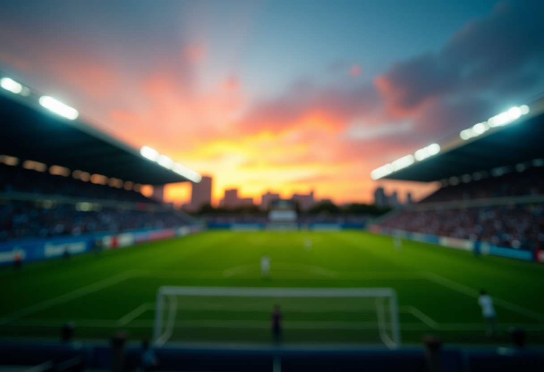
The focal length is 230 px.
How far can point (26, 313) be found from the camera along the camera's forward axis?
930cm

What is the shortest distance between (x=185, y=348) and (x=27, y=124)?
73.2 feet

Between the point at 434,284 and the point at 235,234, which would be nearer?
the point at 434,284

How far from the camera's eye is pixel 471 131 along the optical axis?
2062 cm

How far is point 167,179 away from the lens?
44.0m

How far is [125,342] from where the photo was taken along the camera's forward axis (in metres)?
5.63

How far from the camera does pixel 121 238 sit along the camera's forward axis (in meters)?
26.8

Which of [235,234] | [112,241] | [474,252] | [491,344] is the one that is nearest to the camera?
[491,344]

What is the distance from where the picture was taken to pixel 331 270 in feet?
53.1

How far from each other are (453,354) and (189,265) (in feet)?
53.2

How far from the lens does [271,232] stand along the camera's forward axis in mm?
49625

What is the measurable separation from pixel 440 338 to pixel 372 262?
11.3 m

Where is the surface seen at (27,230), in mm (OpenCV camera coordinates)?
(-21218, 3824, 19672)

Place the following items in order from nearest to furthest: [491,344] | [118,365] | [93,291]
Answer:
[118,365] → [491,344] → [93,291]

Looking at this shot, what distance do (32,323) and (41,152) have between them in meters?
23.6

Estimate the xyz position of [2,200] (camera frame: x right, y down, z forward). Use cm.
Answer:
(-2432, 127, 2045)

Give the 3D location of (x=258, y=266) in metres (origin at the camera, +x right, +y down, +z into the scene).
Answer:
(-1.01, 6.17, 17.33)

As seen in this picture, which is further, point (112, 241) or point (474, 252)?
point (112, 241)

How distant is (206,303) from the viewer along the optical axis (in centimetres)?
1002

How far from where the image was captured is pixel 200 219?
57.3m

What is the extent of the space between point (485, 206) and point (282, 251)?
2687cm

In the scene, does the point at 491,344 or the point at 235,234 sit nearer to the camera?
the point at 491,344

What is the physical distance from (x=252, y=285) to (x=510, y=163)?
3711cm
